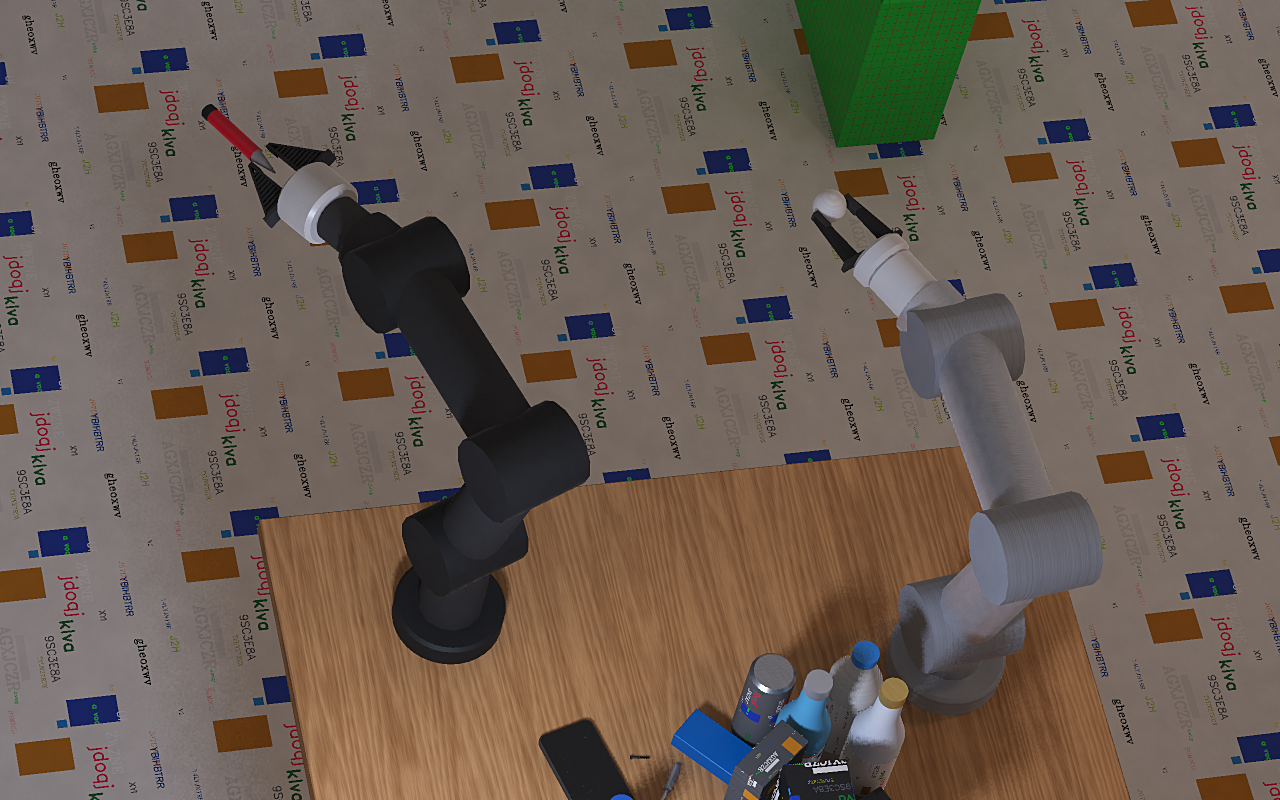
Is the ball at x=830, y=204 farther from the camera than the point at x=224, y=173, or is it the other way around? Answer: The point at x=224, y=173.
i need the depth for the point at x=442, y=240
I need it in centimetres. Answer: Approx. 511 cm.
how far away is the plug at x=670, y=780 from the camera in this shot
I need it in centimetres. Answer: Approx. 526 cm.
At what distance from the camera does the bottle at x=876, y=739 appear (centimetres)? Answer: Approx. 516 cm.
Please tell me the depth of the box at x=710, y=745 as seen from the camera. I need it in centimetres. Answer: Approx. 528 cm.
